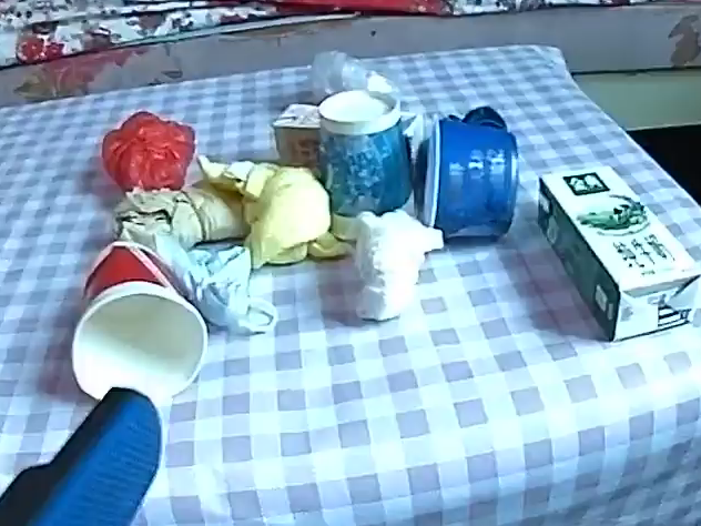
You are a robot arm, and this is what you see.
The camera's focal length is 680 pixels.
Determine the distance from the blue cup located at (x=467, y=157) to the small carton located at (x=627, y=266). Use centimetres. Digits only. 11.7
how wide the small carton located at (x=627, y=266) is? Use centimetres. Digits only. 6.2
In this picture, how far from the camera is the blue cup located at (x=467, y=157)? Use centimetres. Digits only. 40.9
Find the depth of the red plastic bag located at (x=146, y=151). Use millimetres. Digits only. 487
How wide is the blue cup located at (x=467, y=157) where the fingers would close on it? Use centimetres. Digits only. 5.9
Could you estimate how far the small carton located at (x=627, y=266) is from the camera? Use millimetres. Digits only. 356
